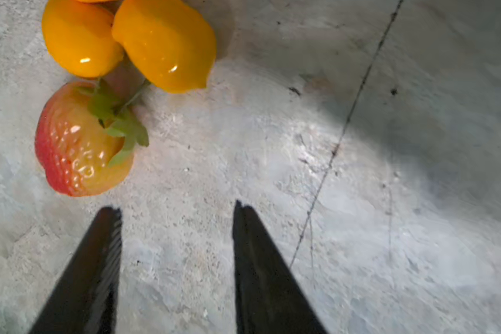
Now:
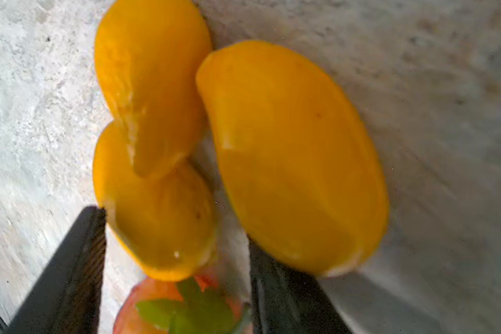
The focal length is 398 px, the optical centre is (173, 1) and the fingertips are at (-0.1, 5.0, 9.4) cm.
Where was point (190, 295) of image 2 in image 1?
[101, 84]
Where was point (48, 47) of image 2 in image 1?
out of view
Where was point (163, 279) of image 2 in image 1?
[85, 76]
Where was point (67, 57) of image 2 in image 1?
out of view
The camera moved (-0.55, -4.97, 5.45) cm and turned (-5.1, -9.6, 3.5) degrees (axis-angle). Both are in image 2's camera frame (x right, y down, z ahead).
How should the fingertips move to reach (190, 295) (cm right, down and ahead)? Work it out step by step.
In image 1: (101, 84)
Lens distortion: small
With the camera's turn undone = (101, 84) rotated by (5.1, 9.6, -3.5) degrees = (173, 49)
Shift in y = 49 - 295 = -246 px
Pixels from centre = 49 - 1 = 48 px
Depth = (focal length * move down - pixels from centre * move ahead) / shift = (398 * (-4.97) - 48 * 5.45) / (-246) = (-1978.06 - 261.6) / (-246) = -2239.66 / (-246) = 9.1 cm
Right of the camera ≈ 0.4 cm
Down from the camera ≈ 6.3 cm
Offset = (right, down, depth) - fingertips = (0.4, 6.3, 9.1) - (-0.1, 5.0, 9.4) = (0.5, 1.3, -0.3) cm
Between the fingers? yes
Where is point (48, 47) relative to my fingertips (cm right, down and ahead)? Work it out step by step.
In image 1: out of view, so can't triangulate
Estimated depth ≈ 14.6 cm
Right of the camera = (x - centre x) * depth / focal length = (48 - 173) * 14.6 / 398 = -4.6 cm
Down from the camera = (y - centre y) * depth / focal length = (47 - 1) * 14.6 / 398 = 1.7 cm
Offset = (right, down, depth) - fingertips = (-4.6, 1.7, 14.6) - (-0.1, 5.0, 9.4) = (-4.5, -3.3, 5.2) cm
Between the fingers? no
